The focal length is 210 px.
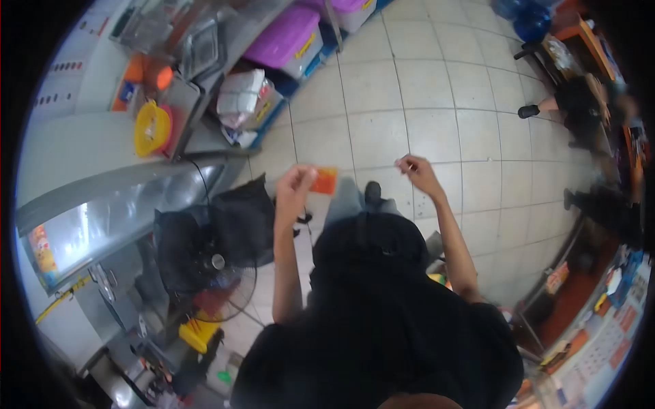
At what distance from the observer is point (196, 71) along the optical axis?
0.557 m

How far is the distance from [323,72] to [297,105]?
1.090ft

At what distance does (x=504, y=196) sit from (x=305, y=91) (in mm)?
1861

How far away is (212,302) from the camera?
170.7 cm

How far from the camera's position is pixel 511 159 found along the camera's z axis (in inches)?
51.09

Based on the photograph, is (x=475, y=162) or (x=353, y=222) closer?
(x=353, y=222)

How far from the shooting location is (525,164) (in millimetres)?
1294

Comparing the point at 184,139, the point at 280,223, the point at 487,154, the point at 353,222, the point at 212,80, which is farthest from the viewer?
the point at 487,154

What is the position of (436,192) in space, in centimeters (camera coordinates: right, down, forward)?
(22.3, -4.7, 44.1)

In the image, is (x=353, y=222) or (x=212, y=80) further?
(x=212, y=80)

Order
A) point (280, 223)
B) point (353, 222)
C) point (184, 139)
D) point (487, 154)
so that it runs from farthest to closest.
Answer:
1. point (487, 154)
2. point (184, 139)
3. point (353, 222)
4. point (280, 223)

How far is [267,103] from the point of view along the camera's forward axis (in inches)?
41.40

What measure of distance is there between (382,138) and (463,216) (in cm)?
89.7

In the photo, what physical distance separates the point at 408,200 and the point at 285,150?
975 mm

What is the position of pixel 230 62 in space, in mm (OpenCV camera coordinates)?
(-410, -574, 568)

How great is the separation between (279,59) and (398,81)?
844 mm

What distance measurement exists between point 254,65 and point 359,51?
78.3 cm

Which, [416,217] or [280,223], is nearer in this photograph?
[280,223]

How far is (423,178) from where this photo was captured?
452mm

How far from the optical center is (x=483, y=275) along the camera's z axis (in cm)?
168.3

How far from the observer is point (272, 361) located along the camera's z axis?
416mm

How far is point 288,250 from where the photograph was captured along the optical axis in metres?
0.416

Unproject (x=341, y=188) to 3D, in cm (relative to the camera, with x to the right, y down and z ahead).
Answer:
(1.3, -10.7, 91.0)
